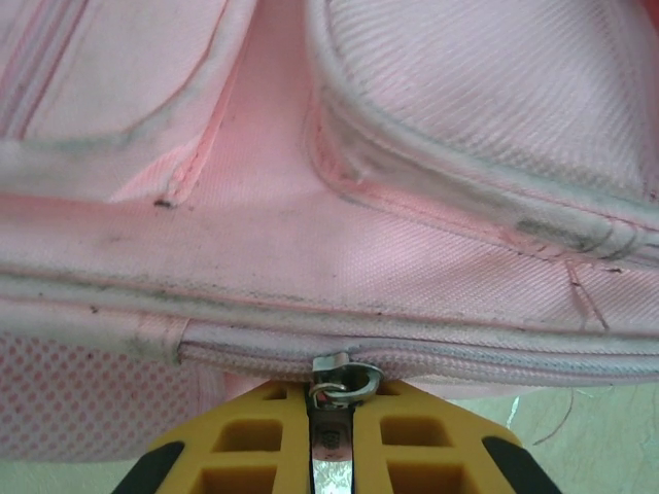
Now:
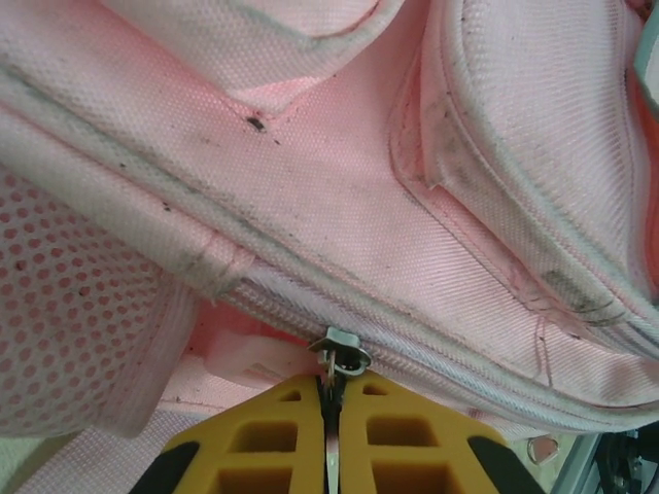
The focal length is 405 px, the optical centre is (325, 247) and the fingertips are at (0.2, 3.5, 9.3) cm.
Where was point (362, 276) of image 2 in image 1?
[307, 295]
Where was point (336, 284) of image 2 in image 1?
[273, 314]
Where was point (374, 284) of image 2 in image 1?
[323, 298]
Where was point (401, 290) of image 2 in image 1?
[356, 294]
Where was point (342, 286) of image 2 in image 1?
[281, 314]
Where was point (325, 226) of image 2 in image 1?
[252, 263]
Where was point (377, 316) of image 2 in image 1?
[335, 329]
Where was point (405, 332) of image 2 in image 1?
[377, 334]
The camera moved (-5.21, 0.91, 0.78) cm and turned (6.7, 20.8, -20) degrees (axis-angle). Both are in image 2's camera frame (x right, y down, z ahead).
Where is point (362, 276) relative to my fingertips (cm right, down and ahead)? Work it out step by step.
Match in image 1: (307, 295)
Lens distortion: small
Corrected for the turn = (307, 295) rotated by (-6.7, -20.8, 20) degrees = (124, 313)
Shift in x = 124 − 362 = -238 px
Pixels from centre = 124 − 325 = -201 px
Depth = (focal length × move right − pixels from centre × move ahead) ÷ shift = (405 × (-5.21) − (-201) × 0.78) ÷ (-238) = (-2110.05 − (-156.78)) ÷ (-238) = -1953.27 ÷ (-238) = 8.2 cm
Right of the camera = (x − centre x) × depth ÷ focal length = (362 − 325) × 8.2 ÷ 405 = 0.7 cm
Down from the camera = (y − centre y) × depth ÷ focal length = (276 − 247) × 8.2 ÷ 405 = 0.6 cm
Offset = (right, down, depth) − fingertips = (0.7, 0.6, 8.2) − (0.2, 3.5, 9.3) = (0.5, -2.9, -1.1) cm
If I closed now, would that point be between the fingertips? no
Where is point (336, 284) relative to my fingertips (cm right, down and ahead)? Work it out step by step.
Match in image 1: (273, 314)
Lens distortion: small
Corrected for the turn = (273, 314) rotated by (-6.7, -20.8, 20) degrees = (74, 322)
Shift in x = 74 − 336 = -262 px
Pixels from centre = 74 − 325 = -251 px
Depth = (focal length × move right − pixels from centre × move ahead) ÷ shift = (405 × (-5.21) − (-251) × 0.78) ÷ (-262) = (-2110.05 − (-195.78)) ÷ (-262) = -1914.27 ÷ (-262) = 7.3 cm
Right of the camera = (x − centre x) × depth ÷ focal length = (336 − 325) × 7.3 ÷ 405 = 0.2 cm
Down from the camera = (y − centre y) × depth ÷ focal length = (284 − 247) × 7.3 ÷ 405 = 0.7 cm
Offset = (right, down, depth) − fingertips = (0.2, 0.7, 7.3) − (0.2, 3.5, 9.3) = (0.0, -2.8, -2.0) cm
If I closed now, would that point be between the fingertips? no
